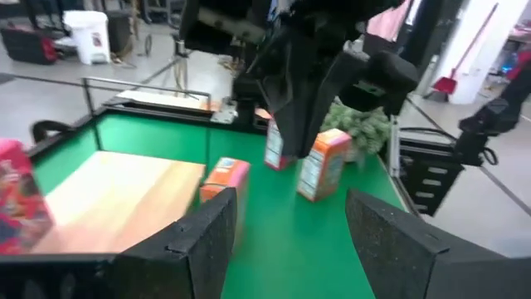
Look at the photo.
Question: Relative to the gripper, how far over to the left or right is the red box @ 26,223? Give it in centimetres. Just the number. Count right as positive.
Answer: -27.8

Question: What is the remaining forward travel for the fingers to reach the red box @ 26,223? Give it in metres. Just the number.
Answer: 0.153

